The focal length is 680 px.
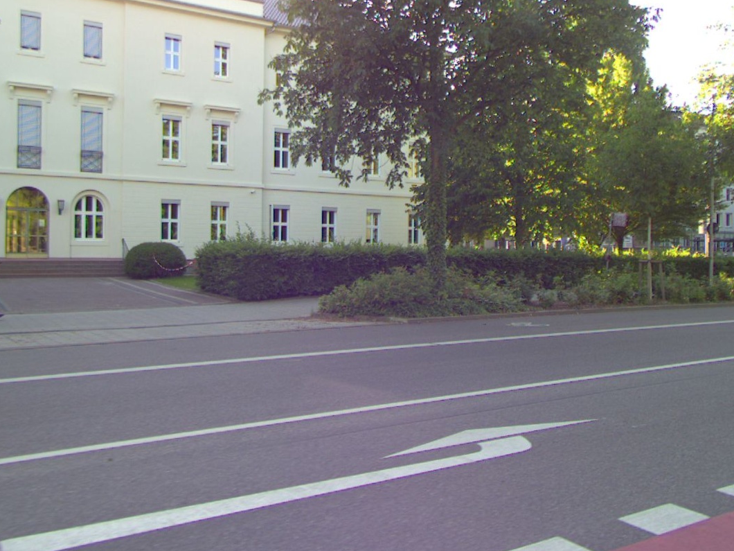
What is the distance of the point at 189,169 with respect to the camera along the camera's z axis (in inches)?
1333

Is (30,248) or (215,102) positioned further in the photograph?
(215,102)

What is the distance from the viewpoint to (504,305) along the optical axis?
1746cm

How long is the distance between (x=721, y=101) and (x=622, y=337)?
826 inches

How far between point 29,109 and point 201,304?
59.8ft

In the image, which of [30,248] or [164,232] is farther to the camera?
[164,232]

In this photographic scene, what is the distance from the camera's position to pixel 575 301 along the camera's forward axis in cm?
1921

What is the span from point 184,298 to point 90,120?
1634cm

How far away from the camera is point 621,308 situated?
60.1 feet

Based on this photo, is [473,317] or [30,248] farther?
[30,248]

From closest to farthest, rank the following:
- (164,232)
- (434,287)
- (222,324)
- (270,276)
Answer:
(222,324) < (434,287) < (270,276) < (164,232)

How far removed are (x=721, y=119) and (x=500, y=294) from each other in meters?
15.2

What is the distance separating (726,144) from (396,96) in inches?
672

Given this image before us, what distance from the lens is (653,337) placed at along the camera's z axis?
12.0 m

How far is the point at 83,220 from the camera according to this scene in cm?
3153

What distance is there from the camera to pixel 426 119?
17009mm

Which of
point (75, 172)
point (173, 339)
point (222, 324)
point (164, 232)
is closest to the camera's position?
point (173, 339)

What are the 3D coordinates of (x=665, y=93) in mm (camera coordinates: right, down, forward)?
(14723, -8675, 34968)

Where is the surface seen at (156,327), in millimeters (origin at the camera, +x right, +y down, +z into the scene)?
(-4024, 955, 12767)

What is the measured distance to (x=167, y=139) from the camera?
33320 mm

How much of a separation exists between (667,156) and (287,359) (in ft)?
52.4

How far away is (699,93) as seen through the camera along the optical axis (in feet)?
91.3

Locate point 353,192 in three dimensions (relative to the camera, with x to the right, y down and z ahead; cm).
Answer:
(-84, -470, 3989)
